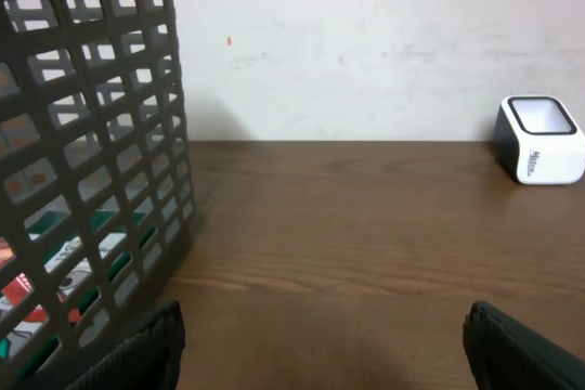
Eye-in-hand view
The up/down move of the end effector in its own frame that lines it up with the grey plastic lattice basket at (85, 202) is 0.9 inches down.
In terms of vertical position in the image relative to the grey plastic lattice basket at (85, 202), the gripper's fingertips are further down.
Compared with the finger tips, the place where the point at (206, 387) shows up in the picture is lower.
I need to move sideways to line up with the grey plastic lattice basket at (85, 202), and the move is 5.5 inches to the left.
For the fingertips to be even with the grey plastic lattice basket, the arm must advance 4.4 inches.
